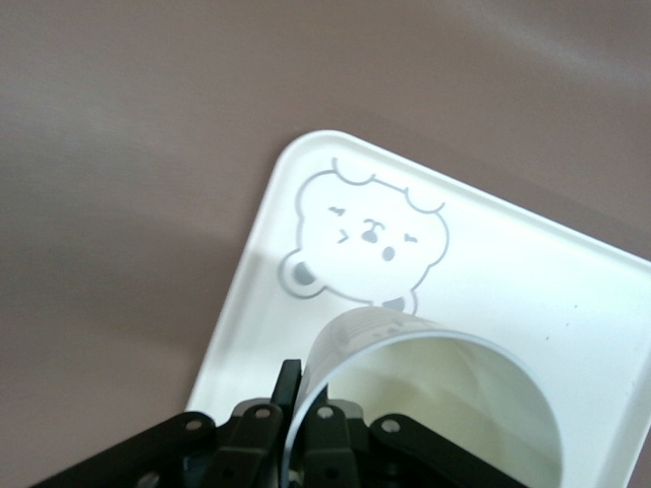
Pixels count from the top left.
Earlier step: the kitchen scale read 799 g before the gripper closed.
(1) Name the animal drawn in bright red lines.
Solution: It's a bear, but the lines are grey.
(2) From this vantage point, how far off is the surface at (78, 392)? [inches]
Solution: 9.3 in.
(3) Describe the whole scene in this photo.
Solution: A black gripper is holding the rim of a white, round, open container that looks like a cup. Behind it is a white tray with rounded corners and a grey line drawing of a cartoon bear. Both are seen against a plain brownish surface.
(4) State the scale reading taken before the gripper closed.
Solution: 799 g
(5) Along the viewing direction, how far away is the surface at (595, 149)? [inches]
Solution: 10.6 in.
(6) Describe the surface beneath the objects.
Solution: It is a plain, smooth, brownish surface with a soft sheen.
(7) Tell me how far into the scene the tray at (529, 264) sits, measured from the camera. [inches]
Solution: 10.5 in.
